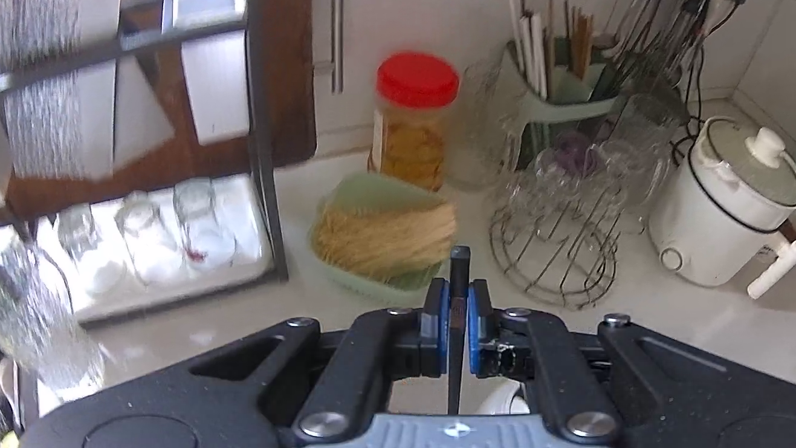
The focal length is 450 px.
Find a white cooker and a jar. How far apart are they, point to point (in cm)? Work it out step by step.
White cooker: at (737, 188), depth ~ 45.9 cm
Jar: at (417, 87), depth ~ 46.1 cm
Offset in the image plane ~ 38.3 cm
Depth offset = 46.1 - 45.9 = 0.2 cm
Straight-line distance = sqrt(offset in the image plane**2 + depth offset**2) = sqrt(38.3**2 + 0.2**2) = 38.3 cm
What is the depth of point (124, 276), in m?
0.380
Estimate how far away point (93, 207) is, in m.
0.358
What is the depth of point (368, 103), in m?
0.557
